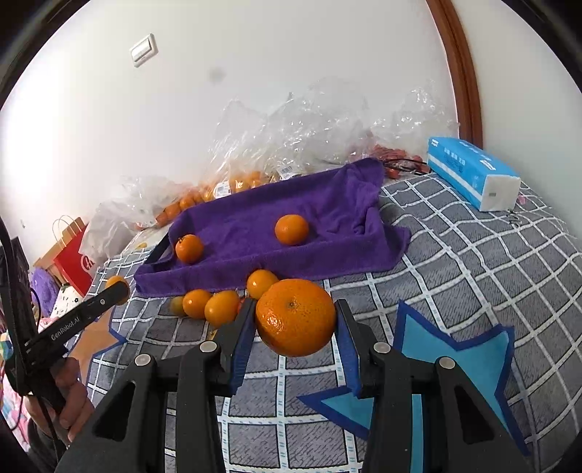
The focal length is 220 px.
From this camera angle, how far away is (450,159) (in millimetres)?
254

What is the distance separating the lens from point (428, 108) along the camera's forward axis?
338 millimetres

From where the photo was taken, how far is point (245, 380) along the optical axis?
0.149 m

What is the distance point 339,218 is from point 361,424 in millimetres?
241

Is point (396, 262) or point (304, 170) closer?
point (396, 262)

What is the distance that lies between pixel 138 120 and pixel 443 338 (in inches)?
30.96

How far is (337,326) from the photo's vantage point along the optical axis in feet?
0.339

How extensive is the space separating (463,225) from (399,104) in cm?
39.8

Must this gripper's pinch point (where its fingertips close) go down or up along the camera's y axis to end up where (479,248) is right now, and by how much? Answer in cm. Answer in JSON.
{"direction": "up", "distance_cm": 3.6}

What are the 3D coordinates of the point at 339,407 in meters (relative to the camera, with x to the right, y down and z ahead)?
(0.028, 0.102, 0.115)

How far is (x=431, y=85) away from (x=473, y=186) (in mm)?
322

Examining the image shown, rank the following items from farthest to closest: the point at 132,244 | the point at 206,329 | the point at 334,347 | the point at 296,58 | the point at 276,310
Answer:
the point at 132,244, the point at 296,58, the point at 206,329, the point at 334,347, the point at 276,310

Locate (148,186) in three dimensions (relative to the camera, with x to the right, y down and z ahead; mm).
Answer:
(-324, -135, 405)

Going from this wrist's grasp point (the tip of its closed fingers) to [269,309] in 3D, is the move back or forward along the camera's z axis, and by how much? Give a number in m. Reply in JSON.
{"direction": "back", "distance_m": 0.028}

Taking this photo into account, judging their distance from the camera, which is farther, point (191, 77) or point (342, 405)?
point (191, 77)

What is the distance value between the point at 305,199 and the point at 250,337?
0.300 m

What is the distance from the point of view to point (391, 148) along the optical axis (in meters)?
0.409

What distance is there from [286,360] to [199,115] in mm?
577

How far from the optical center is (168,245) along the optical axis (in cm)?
34.9

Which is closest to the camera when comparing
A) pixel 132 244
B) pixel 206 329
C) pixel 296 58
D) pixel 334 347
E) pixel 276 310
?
pixel 276 310

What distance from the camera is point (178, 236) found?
356 millimetres

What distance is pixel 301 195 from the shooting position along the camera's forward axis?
0.377 m

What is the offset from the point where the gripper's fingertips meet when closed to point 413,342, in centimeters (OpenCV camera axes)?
(8.5, 3.3, 0.8)

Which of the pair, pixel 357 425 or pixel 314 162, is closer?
pixel 357 425

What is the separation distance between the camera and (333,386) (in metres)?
0.129

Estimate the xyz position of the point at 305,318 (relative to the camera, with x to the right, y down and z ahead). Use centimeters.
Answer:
(0.4, 3.2, 9.7)

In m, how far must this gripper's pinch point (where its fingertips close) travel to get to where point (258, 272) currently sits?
0.092
